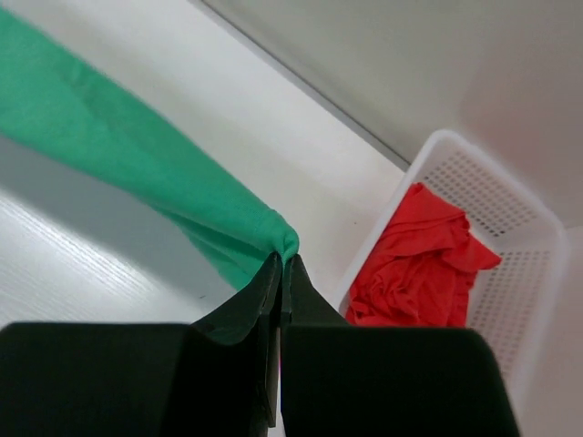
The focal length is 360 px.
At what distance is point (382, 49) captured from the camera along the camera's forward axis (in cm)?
49.4

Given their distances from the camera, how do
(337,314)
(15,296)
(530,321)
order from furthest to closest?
1. (530,321)
2. (15,296)
3. (337,314)

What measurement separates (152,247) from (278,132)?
0.251 metres

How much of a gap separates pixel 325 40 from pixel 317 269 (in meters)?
0.340

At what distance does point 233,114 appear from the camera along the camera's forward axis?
21.40 inches

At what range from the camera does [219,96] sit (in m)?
0.545

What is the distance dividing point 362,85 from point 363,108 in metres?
0.047

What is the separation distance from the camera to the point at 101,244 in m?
0.443

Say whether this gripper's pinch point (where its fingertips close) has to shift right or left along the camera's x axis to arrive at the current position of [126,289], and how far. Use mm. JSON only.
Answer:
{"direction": "left", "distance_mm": 208}

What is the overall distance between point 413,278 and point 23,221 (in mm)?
502

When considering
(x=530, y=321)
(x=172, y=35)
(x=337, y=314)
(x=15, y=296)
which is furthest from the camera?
(x=172, y=35)

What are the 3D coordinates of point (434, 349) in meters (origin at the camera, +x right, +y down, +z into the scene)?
(0.012, 0.012, 0.032)

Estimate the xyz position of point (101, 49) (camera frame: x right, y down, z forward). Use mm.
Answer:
(-287, -241, 512)

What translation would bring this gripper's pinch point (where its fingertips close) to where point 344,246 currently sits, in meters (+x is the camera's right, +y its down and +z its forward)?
(0.073, 0.026, 0.388)

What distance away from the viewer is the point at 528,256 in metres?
0.551

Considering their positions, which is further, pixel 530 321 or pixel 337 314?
pixel 530 321

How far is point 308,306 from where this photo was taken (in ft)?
0.293

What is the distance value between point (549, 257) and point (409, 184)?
25.1 cm

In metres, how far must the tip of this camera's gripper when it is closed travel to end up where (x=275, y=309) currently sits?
0.057

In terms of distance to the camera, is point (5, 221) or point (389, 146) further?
point (389, 146)

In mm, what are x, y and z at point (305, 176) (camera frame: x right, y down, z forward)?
(9, -61, 551)

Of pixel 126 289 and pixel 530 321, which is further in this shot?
pixel 530 321

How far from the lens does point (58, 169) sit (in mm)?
452

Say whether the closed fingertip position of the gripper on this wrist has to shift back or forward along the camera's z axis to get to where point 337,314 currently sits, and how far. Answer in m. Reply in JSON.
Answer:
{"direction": "back", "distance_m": 0.067}

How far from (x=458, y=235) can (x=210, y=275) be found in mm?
354

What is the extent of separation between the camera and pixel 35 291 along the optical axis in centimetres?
41.0

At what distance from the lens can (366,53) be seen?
1.679 ft
